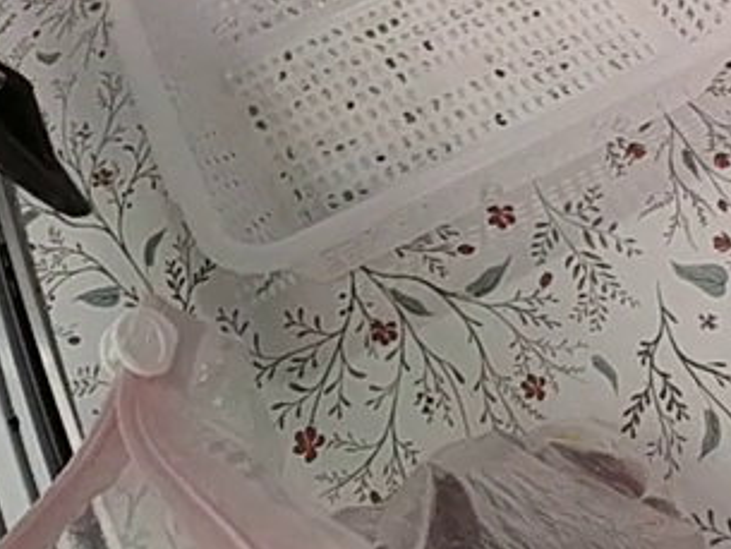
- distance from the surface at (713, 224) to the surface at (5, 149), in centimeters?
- Somewhere around 37.5 cm.
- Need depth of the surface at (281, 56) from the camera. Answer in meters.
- About 0.551 m.
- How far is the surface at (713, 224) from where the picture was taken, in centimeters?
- Around 43.8 cm.
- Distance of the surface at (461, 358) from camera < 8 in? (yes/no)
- No
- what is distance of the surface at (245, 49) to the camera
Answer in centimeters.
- The camera is 55.5 cm from the surface at (245, 49).
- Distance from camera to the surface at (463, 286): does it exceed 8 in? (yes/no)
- Yes
